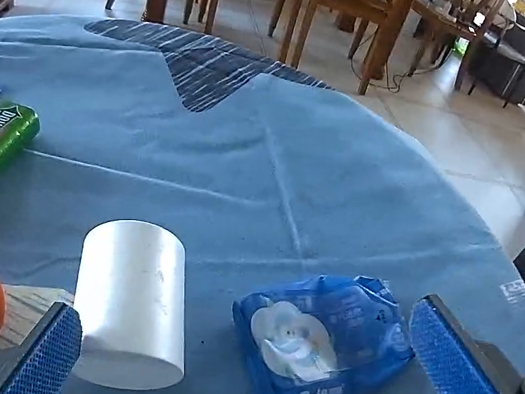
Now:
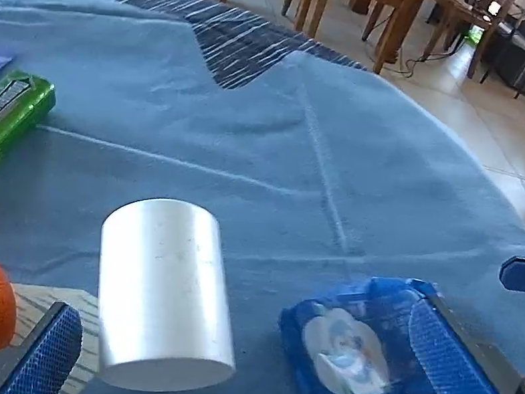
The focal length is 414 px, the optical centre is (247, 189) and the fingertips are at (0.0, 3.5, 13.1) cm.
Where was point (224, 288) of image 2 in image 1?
[183, 298]
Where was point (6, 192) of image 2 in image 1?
out of view
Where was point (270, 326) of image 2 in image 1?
[226, 320]
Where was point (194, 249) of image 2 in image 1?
[160, 266]
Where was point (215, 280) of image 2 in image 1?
[176, 292]
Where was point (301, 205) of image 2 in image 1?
[260, 214]
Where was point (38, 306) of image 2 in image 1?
[26, 304]
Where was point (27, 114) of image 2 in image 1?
[15, 140]
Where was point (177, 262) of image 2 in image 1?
[145, 276]
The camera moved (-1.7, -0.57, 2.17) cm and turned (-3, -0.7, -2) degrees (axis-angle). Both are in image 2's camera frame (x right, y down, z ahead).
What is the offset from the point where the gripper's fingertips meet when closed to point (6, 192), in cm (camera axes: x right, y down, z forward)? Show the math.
Match in image 1: out of view, so can't triangulate
Depth by eye ≈ 15.3 cm
Right of the camera ≈ -10.1 cm
Down from the camera ≈ 0.1 cm
Offset = (right, down, depth) − fingertips = (-10.1, 0.1, 15.3) − (0.0, 3.5, 13.1) = (-10.1, -3.4, 2.2) cm
Between the fingers? no
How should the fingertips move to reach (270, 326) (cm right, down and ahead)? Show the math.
Match in image 1: (226, 320)
Lens distortion: small
With the camera's turn undone = (226, 320) rotated by (3, 0.7, 2) degrees = (227, 296)
Disparity in x = 227 − 270 = -43 px
Pixels from centre = 227 − 247 = -20 px
Depth = (focal length × move right − pixels from centre × move ahead) / disparity = (414 × (-1.7) − (-20) × 2.17) / (-43) = (-703.8 − (-43.4)) / (-43) = -660.4 / (-43) = 15.4 cm
Right of the camera ≈ 0.9 cm
Down from the camera ≈ 5.3 cm
Offset = (right, down, depth) − fingertips = (0.9, 5.3, 15.4) − (0.0, 3.5, 13.1) = (0.9, 1.8, 2.3) cm
Between the fingers? no
